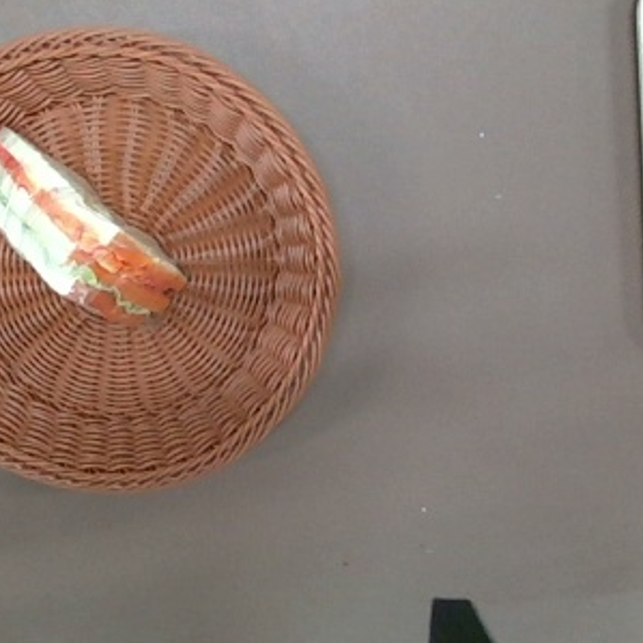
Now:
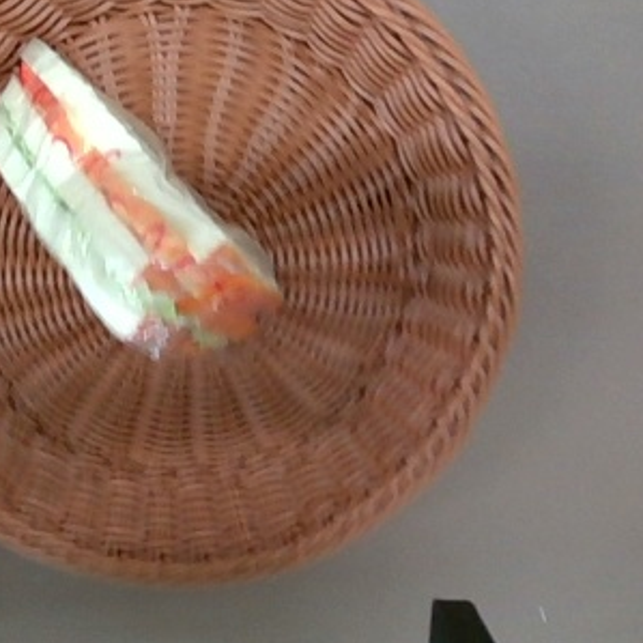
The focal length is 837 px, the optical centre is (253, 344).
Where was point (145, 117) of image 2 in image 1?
[80, 169]
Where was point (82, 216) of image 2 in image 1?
[36, 230]
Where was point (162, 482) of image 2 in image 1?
[121, 423]
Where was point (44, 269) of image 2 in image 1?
[24, 280]
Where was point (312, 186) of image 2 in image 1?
[197, 203]
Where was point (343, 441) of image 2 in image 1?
[243, 379]
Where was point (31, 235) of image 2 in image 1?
[12, 256]
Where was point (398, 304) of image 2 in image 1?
[270, 279]
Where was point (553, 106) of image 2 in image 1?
[357, 133]
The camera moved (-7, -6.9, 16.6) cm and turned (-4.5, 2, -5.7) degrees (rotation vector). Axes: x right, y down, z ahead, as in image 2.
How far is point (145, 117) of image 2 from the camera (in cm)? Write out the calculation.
In image 1: (80, 169)
Lens distortion: small
Without the rotation = (80, 169) rotated by (4.5, -2, 5.7) degrees = (68, 79)
Disparity in x = 68 - 145 = -77 px
Pixels from centre = 68 - 253 = -185 px
Depth = (focal length * move right - pixels from centre * move ahead) / disparity = (837 * (-7) - (-185) * 16.6) / (-77) = (-5859 - (-3071)) / (-77) = -2788 / (-77) = 36.2 cm
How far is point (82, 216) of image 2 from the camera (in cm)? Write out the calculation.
In image 1: (36, 230)
Lens distortion: small
Without the rotation = (36, 230) rotated by (4.5, -2, 5.7) degrees = (17, 138)
Disparity in y = 138 - 216 = -78 px
Pixels from centre = 138 - 344 = -206 px
Depth = (focal length * move down - pixels from centre * move ahead) / disparity = (837 * (-6.9) - (-206) * 16.6) / (-78) = (-5775.3 - (-3419.6)) / (-78) = -2355.7 / (-78) = 30.2 cm
